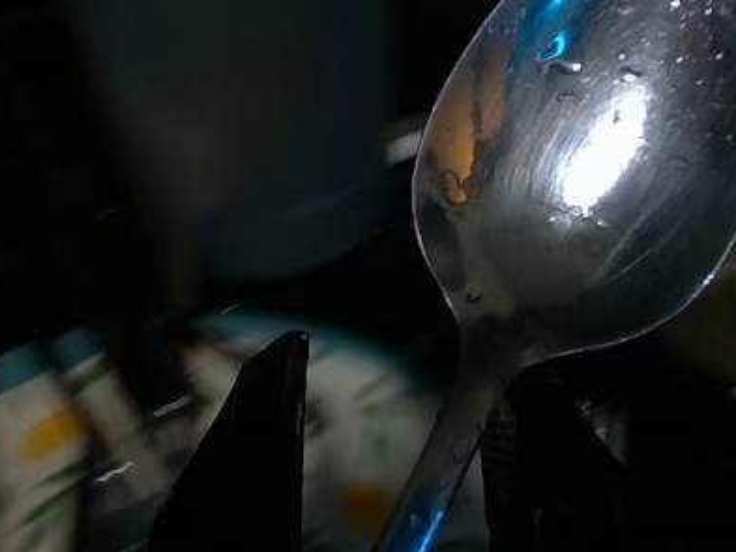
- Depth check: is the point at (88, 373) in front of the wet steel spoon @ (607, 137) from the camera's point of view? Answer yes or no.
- No
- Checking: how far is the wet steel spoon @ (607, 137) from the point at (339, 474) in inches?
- It comes to 4.6 inches.
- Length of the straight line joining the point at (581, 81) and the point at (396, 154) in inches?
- About 7.0 inches.
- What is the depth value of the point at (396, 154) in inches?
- Approximately 11.5 inches.
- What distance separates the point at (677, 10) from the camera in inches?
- Looks like 4.5 inches.
